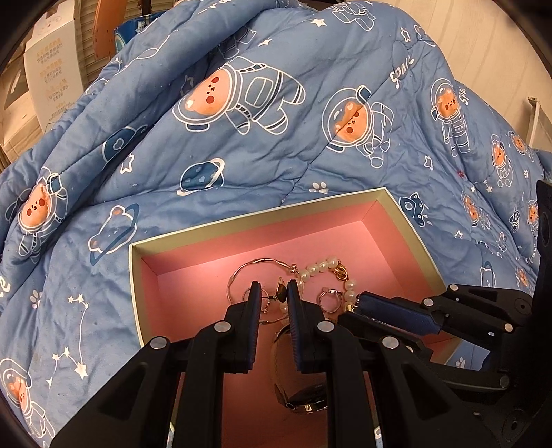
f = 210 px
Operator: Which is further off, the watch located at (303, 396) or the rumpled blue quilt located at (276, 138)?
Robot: The rumpled blue quilt.
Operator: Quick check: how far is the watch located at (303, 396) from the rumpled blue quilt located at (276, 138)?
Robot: 19.7 centimetres.
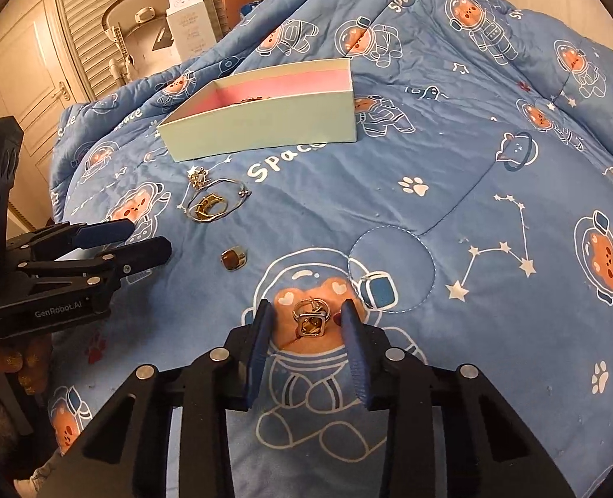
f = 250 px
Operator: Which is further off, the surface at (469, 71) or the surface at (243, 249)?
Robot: The surface at (469, 71).
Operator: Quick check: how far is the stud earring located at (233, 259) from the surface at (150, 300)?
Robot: 6.0 centimetres.
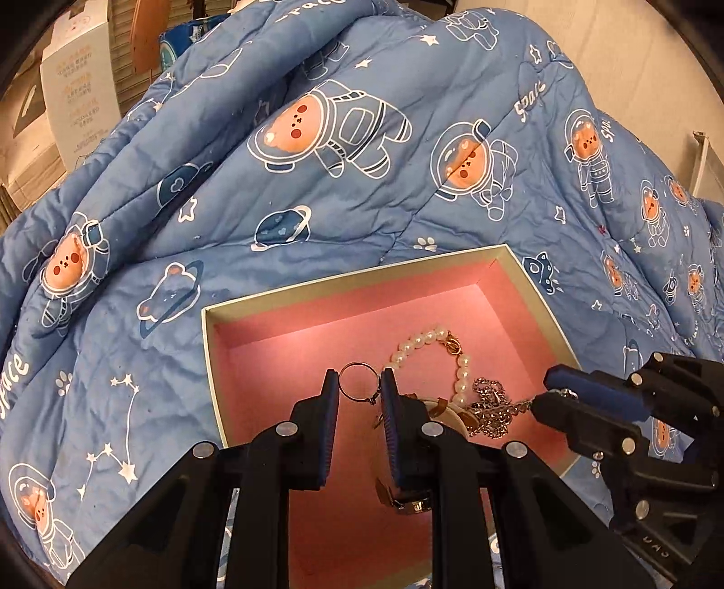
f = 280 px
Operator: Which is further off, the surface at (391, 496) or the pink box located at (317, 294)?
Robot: The pink box located at (317, 294).
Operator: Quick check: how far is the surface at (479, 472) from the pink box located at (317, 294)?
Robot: 11.2 centimetres.
